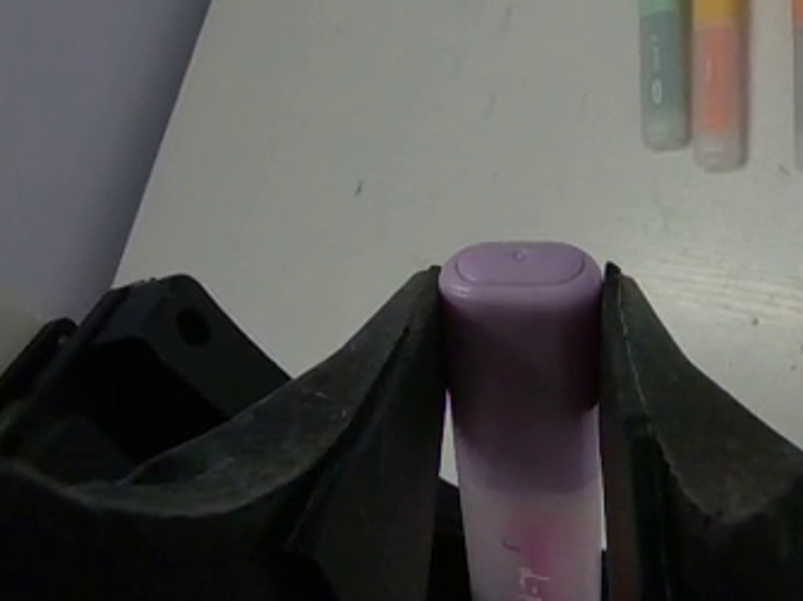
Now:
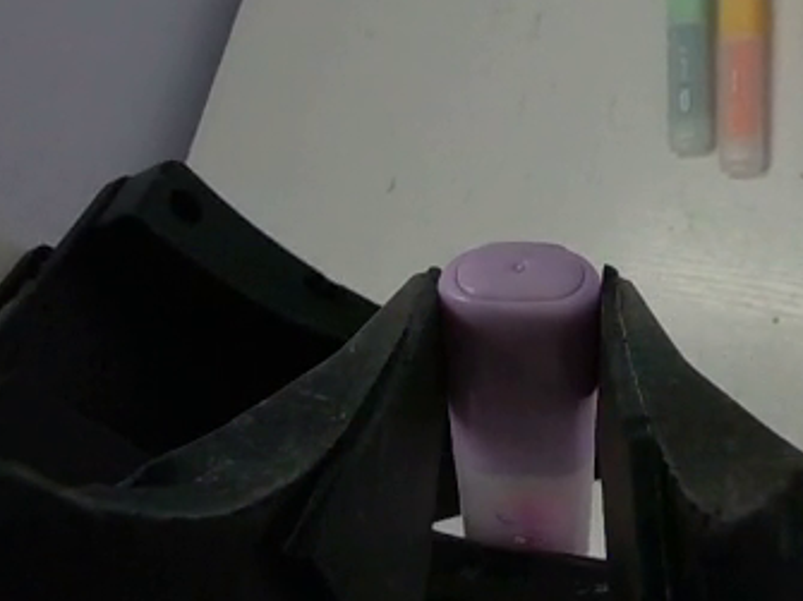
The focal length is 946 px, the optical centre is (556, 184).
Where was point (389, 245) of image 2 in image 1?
[360, 254]
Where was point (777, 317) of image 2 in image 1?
[757, 319]
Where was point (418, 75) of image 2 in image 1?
[387, 74]
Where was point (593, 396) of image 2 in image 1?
moved
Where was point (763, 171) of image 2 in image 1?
[740, 164]
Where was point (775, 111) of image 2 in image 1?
[753, 101]
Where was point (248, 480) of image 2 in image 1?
on the gripper
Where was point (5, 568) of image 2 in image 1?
on the gripper
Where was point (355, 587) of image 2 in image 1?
on the gripper
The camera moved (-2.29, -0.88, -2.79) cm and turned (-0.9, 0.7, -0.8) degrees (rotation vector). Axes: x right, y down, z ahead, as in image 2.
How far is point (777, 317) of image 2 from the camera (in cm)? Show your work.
Same point in image 1: (757, 319)
Lens distortion: small
Corrected for the turn = (757, 319) rotated by (0.9, -0.7, 0.8) degrees = (743, 306)
Parallax in x = 743 − 777 = -34 px
Pixels from centre = 743 − 556 = 187 px
Depth = (focal length × move right − pixels from centre × move ahead) ÷ parallax = (946 × (-2.29) − 187 × (-2.79)) ÷ (-34) = (-2166.34 − (-521.73)) ÷ (-34) = -1644.61 ÷ (-34) = 48.4 cm
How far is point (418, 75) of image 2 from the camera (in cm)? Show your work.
Same point in image 1: (387, 74)
Lens distortion: small
Corrected for the turn = (387, 74) rotated by (0.9, -0.7, 0.8) degrees = (376, 56)
Parallax in x = 376 − 418 = -42 px
Pixels from centre = 376 − 556 = -180 px
Depth = (focal length × move right − pixels from centre × move ahead) ÷ parallax = (946 × (-2.29) − (-180) × (-2.79)) ÷ (-42) = (-2166.34 − 502.2) ÷ (-42) = -2668.54 ÷ (-42) = 63.5 cm
